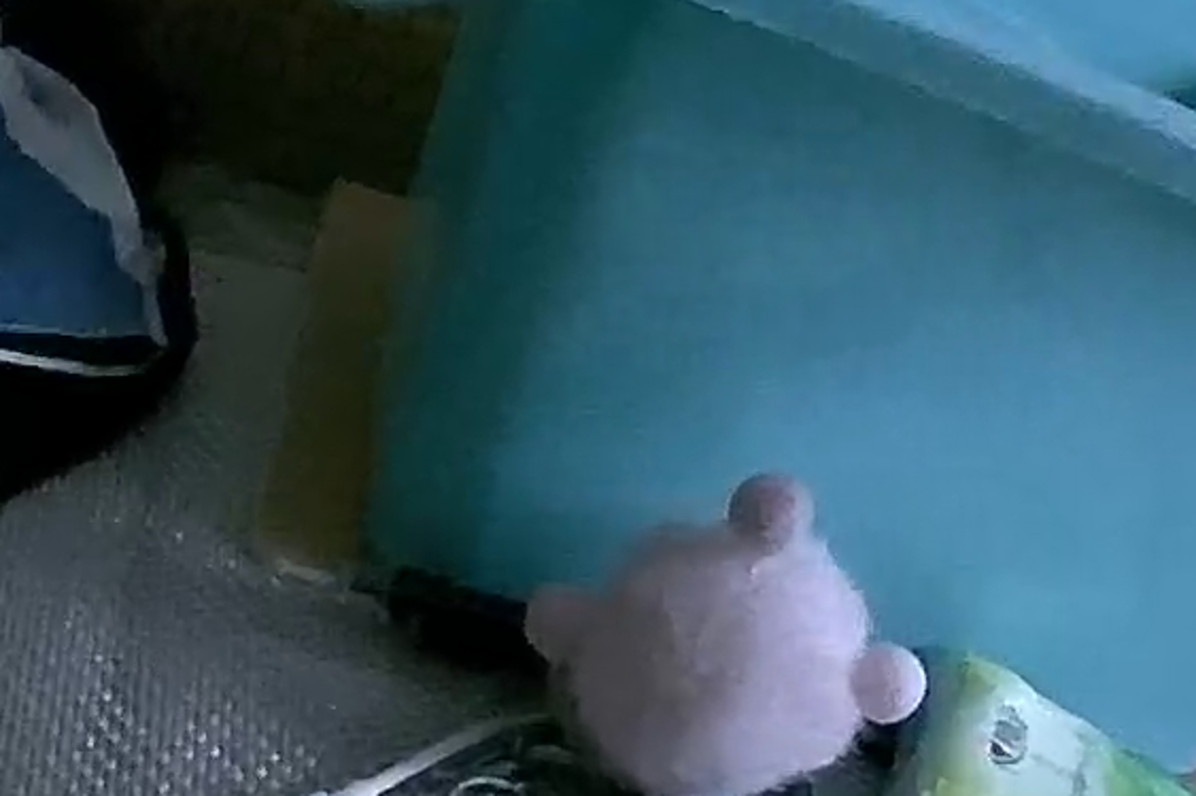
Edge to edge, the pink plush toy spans 5 cm.
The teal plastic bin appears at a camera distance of 25 cm.
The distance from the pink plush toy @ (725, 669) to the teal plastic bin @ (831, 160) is 8 cm.
